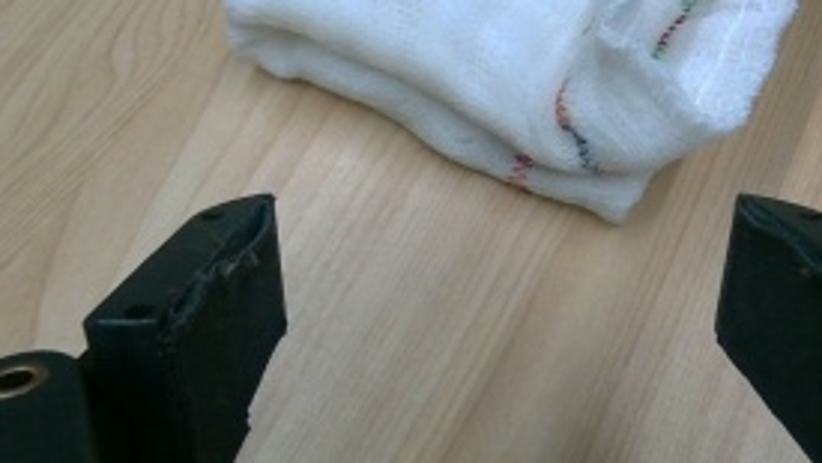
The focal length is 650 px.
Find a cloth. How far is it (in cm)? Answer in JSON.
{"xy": [527, 31], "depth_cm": 15.0}
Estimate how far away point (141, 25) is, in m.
0.199
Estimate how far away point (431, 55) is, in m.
0.153
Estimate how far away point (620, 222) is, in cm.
15.7
